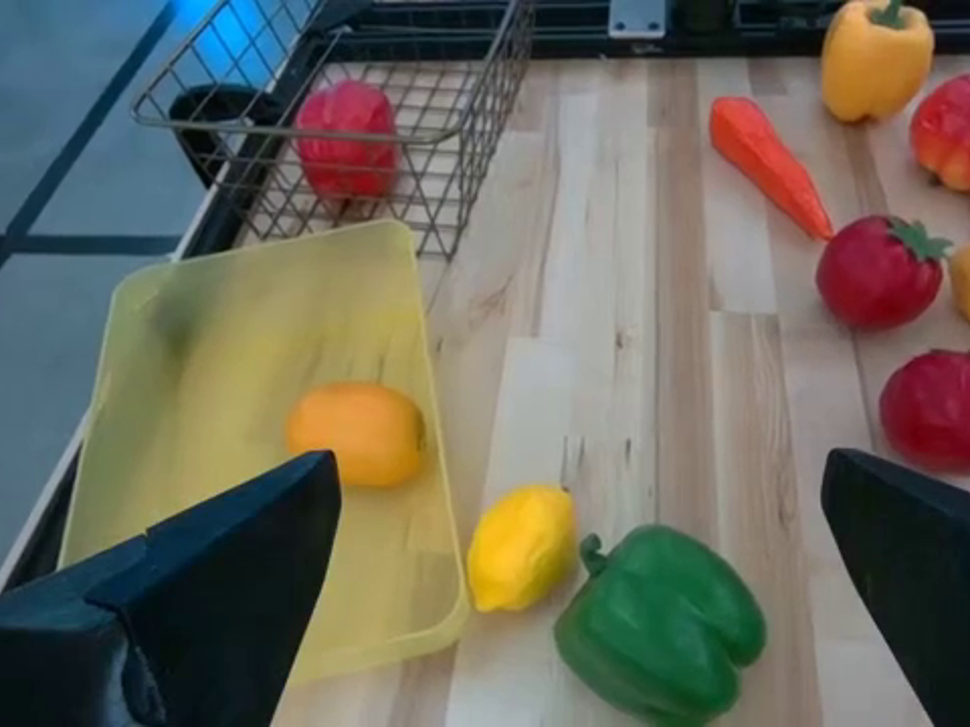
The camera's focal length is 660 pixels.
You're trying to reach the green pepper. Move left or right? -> My answer: right.
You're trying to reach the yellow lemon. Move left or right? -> My answer: left.
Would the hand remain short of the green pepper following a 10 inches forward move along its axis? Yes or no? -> No
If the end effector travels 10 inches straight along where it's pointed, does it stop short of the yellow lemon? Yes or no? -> No
